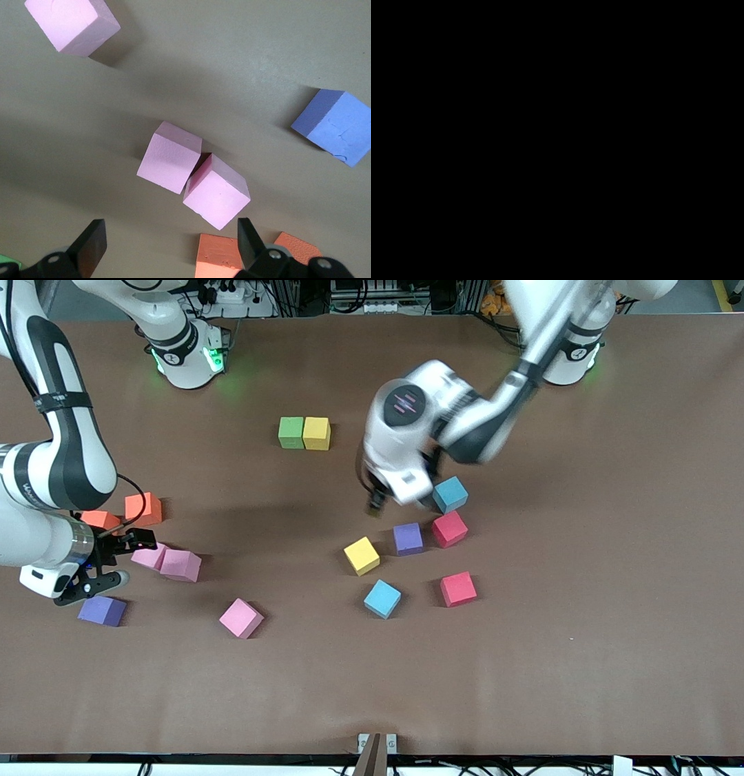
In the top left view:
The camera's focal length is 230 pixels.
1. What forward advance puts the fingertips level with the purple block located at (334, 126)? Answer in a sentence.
The forward offset of the purple block located at (334, 126) from the gripper's fingertips along the tool axis is 7.5 centimetres.
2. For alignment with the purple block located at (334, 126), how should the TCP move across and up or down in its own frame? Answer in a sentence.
Depth aside, aligning with the purple block located at (334, 126) needs a move of 16.7 centimetres right and 6.5 centimetres up.
